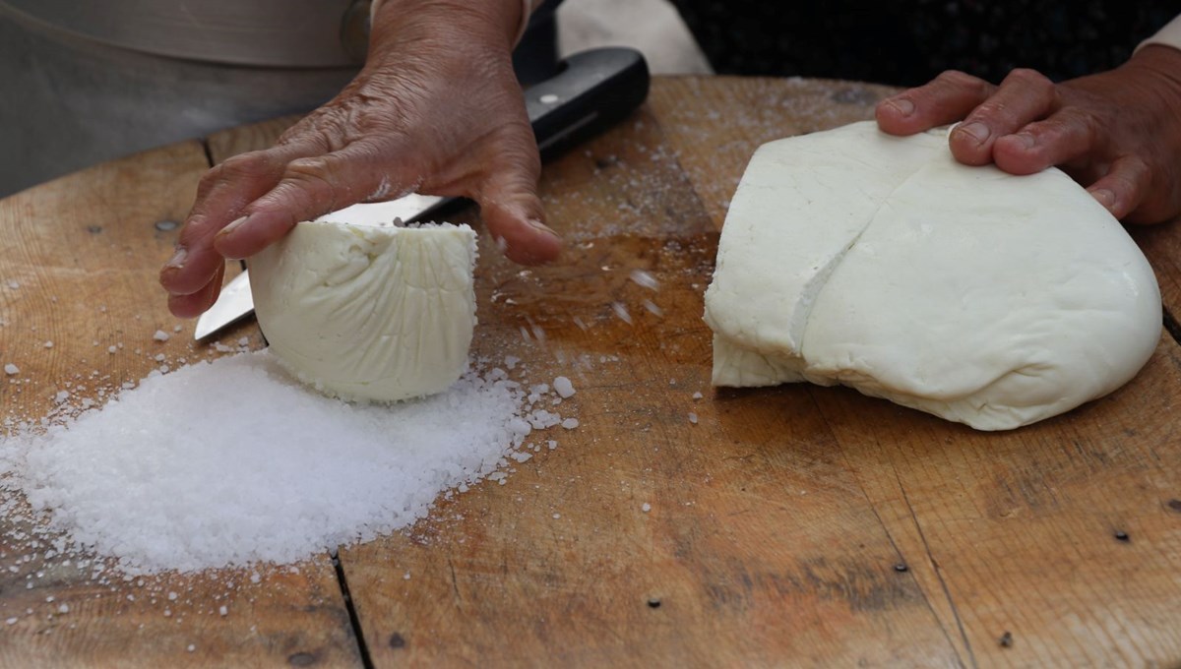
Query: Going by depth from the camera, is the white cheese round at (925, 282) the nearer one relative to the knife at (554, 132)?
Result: Yes.
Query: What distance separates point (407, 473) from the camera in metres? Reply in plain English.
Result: The camera is separated from point (407, 473) by 0.681 m.
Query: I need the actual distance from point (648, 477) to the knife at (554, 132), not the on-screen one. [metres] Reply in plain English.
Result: From point (648, 477) to the knife at (554, 132) it is 0.237 m.
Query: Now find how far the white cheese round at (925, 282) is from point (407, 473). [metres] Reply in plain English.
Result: A string stretched from point (407, 473) to the white cheese round at (925, 282) would measure 0.218 m.
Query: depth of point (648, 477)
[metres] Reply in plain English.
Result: The depth of point (648, 477) is 0.684 m.
